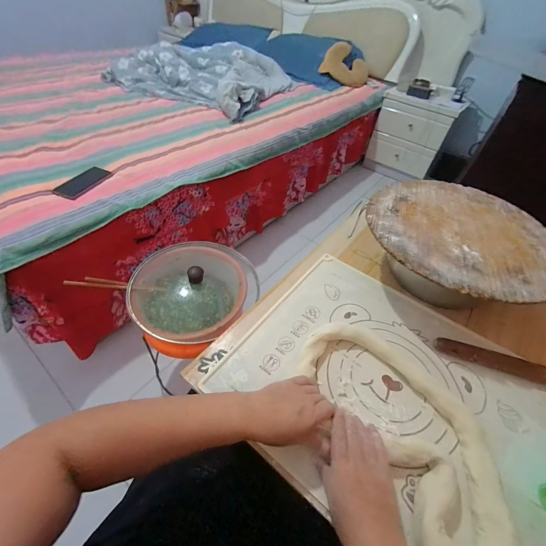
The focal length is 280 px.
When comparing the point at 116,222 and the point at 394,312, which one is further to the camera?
the point at 116,222

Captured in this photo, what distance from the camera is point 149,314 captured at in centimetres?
69.4

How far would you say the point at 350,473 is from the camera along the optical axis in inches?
12.74

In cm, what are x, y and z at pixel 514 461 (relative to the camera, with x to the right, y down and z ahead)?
(34.3, 26.7, 39.0)

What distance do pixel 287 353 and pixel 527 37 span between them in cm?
213.7

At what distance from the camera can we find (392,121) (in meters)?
1.773

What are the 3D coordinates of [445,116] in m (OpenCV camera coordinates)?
(0.992, -0.900, 1.586)

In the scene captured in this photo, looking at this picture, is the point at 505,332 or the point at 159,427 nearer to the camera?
the point at 159,427

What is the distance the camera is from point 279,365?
18.51 inches

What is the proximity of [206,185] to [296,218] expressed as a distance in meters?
0.703

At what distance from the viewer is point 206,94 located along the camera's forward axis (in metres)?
1.365

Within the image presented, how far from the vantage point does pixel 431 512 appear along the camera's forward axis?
32.6cm

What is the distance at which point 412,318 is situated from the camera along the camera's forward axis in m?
0.555

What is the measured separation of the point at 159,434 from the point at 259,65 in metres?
1.937

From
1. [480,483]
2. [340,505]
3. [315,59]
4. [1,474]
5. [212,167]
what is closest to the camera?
[1,474]

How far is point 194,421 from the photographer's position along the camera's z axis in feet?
1.017

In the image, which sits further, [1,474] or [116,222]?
[116,222]

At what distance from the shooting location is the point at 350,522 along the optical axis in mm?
303

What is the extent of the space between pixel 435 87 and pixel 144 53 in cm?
167.2

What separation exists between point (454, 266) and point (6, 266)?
37.88 inches

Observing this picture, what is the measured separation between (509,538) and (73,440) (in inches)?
19.21

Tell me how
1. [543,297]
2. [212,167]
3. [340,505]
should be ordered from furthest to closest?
[212,167]
[543,297]
[340,505]

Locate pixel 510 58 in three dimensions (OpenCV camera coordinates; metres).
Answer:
(1.322, -1.191, 1.530)
